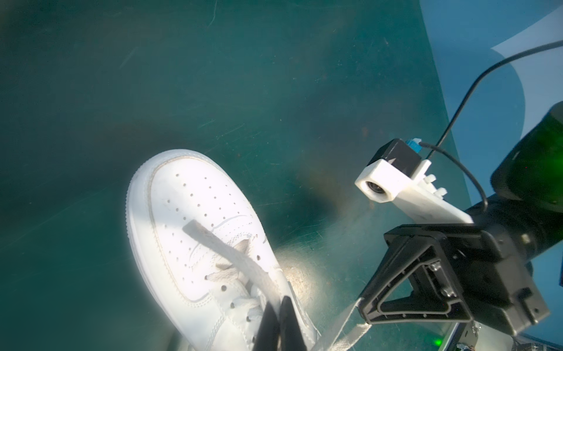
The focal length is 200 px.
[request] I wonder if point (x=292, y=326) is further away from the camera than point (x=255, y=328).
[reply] no
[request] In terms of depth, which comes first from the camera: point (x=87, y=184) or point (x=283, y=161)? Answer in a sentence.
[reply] Point (x=87, y=184) is the nearer one.
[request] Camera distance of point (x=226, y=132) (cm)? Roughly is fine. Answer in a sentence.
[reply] It's 21 centimetres away.
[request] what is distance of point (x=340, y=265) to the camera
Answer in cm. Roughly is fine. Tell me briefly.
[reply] Close to 28 centimetres.
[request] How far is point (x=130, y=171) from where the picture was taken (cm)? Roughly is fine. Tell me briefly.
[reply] Roughly 17 centimetres from the viewpoint.
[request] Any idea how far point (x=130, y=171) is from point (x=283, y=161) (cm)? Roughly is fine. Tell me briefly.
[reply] Around 15 centimetres, point to point.
